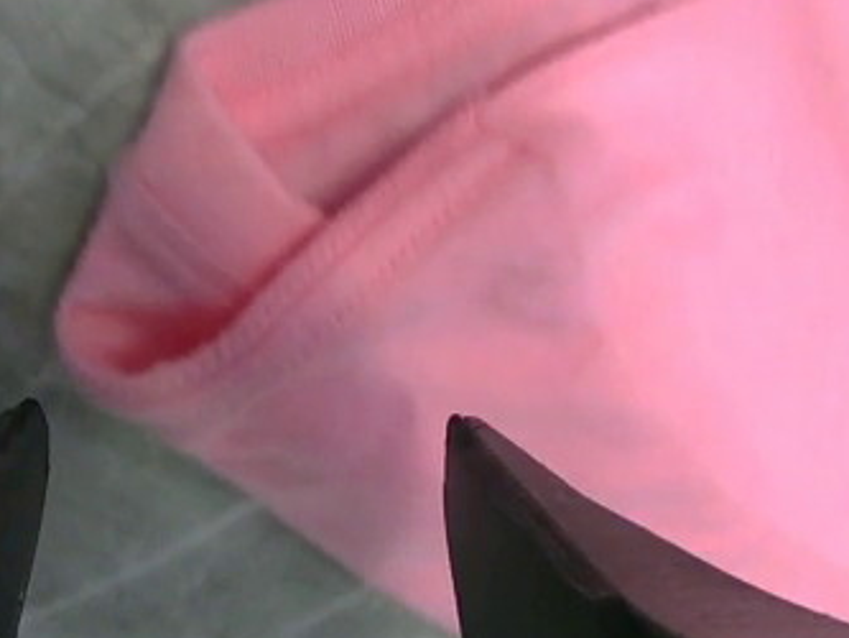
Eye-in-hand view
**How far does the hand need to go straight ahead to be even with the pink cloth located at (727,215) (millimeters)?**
Approximately 49 millimeters.

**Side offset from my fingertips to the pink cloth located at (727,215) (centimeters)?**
I'd say 8.7 centimeters right.

